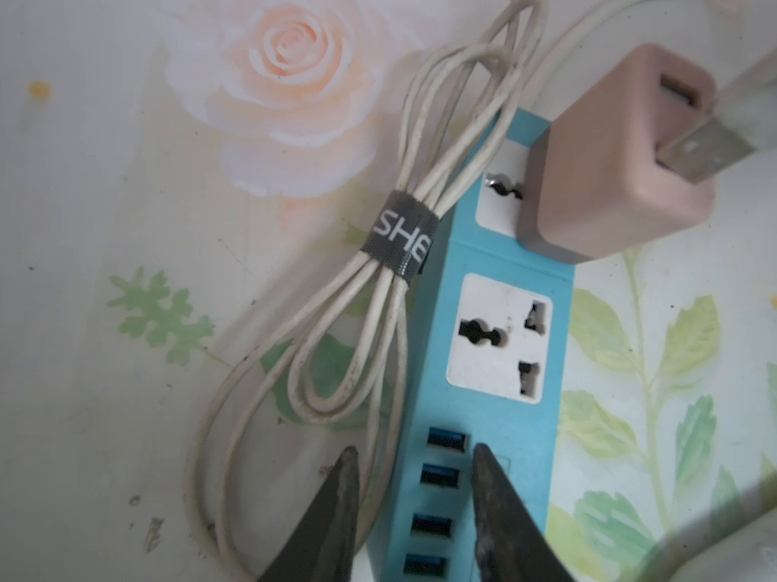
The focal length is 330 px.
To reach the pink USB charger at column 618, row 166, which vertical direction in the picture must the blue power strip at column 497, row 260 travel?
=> up
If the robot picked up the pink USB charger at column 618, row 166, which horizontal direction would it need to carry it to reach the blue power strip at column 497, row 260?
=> left
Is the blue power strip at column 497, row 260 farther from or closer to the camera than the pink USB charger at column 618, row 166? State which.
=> farther
